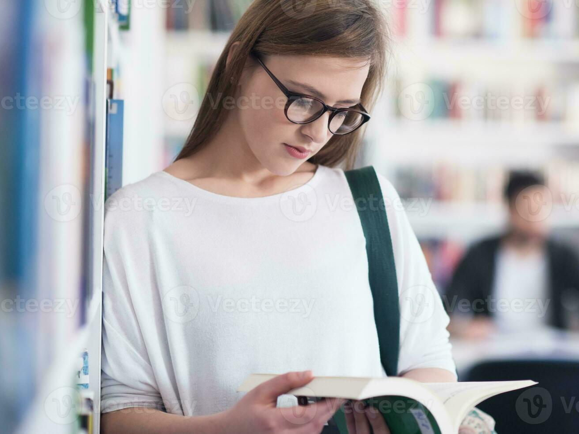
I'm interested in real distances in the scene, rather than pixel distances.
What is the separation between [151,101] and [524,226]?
74.0 inches

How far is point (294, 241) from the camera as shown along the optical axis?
1.04 m

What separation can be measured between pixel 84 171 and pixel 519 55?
315cm

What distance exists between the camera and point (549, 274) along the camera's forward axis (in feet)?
10.2

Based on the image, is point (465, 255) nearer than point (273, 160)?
No

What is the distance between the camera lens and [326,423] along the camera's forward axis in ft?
3.12

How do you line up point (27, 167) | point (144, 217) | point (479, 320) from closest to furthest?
point (27, 167)
point (144, 217)
point (479, 320)

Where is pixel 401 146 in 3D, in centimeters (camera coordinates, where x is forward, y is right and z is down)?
(356, 64, -41)

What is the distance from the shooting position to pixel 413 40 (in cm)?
337

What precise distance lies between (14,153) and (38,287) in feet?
0.46

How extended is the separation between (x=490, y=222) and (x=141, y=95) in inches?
80.2

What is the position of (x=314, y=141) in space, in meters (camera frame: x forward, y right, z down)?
(0.98, 0.04, -0.12)

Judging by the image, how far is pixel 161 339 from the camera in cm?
97

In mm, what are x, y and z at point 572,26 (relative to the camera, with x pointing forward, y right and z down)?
(3403, 1537, -1038)

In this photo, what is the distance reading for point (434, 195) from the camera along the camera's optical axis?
11.3 feet

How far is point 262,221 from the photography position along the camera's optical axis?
104 cm

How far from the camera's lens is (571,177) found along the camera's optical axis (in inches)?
134

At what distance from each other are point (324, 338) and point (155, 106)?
2.16 meters

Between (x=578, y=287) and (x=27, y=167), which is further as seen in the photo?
(x=578, y=287)

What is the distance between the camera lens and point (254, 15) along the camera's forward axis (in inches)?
40.4

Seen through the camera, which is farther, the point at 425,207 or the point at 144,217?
the point at 425,207

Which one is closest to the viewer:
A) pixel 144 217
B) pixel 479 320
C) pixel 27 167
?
pixel 27 167

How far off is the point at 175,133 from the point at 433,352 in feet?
7.78
